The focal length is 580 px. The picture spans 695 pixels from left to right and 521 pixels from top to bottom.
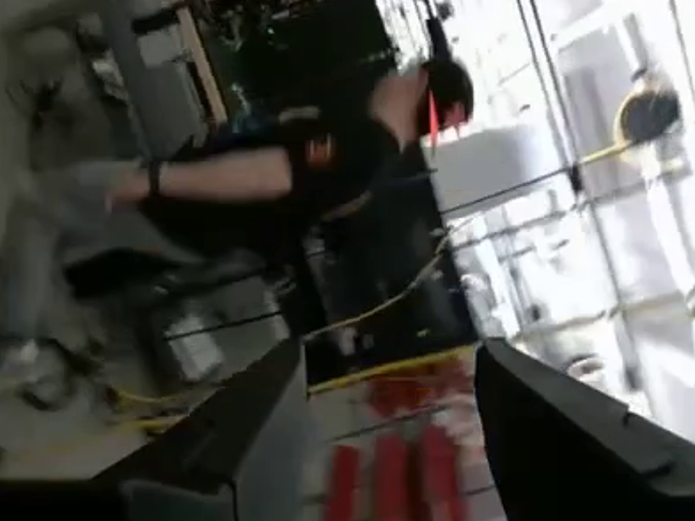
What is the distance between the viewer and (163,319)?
8.977ft

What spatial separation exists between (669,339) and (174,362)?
2.91m

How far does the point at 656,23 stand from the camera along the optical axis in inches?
128.86

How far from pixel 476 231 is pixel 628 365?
51.21 inches

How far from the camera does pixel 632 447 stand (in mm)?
65

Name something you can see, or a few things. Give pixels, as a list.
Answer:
- person [298,185]

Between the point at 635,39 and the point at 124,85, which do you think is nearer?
the point at 124,85

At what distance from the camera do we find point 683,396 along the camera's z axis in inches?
137.74

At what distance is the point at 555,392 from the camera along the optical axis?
80 millimetres

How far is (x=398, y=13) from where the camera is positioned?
3163mm

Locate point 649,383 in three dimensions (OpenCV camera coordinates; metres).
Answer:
(1.879, 0.767, 3.584)

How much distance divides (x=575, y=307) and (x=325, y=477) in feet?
6.46

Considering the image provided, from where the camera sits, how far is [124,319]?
2643 mm

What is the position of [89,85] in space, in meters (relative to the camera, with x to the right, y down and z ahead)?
(-1.171, -0.792, 2.546)

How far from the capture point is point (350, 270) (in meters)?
2.64

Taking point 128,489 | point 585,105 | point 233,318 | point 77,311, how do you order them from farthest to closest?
point 585,105
point 233,318
point 77,311
point 128,489

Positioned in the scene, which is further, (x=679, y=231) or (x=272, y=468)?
(x=679, y=231)

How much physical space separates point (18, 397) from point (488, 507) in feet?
8.12
